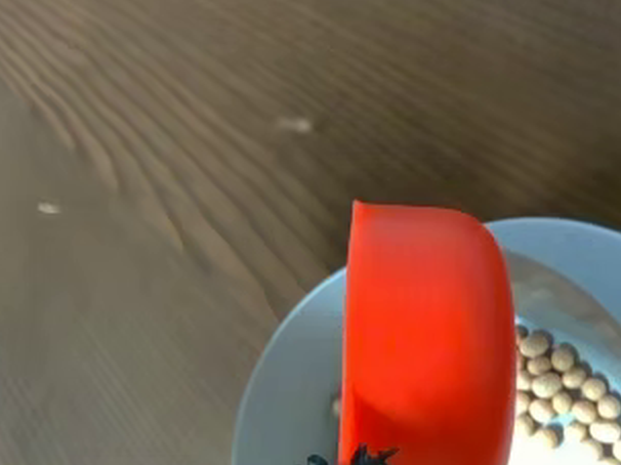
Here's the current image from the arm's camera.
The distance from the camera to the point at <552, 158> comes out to 252 millimeters.
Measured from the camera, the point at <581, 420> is 178 millimeters away.
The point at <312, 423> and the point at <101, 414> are 183 millimeters apart.
